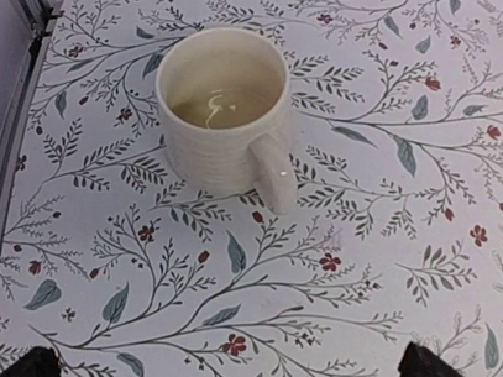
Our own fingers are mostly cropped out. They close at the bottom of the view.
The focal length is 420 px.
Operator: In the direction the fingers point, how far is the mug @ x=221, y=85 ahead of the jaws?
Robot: approx. 26.3 cm
